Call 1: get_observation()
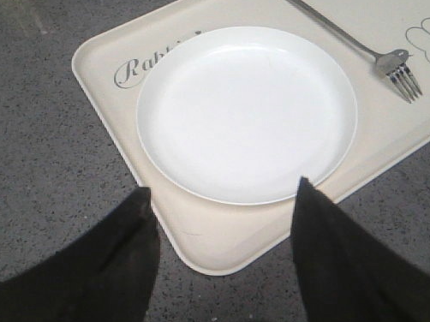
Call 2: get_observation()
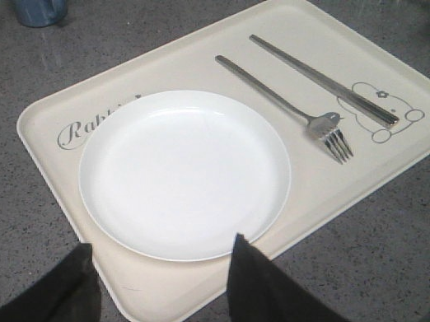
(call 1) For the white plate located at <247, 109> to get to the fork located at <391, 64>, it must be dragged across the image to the right.
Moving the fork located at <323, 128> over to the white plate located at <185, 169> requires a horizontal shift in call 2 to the left.
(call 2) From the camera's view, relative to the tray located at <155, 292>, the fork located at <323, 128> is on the right.
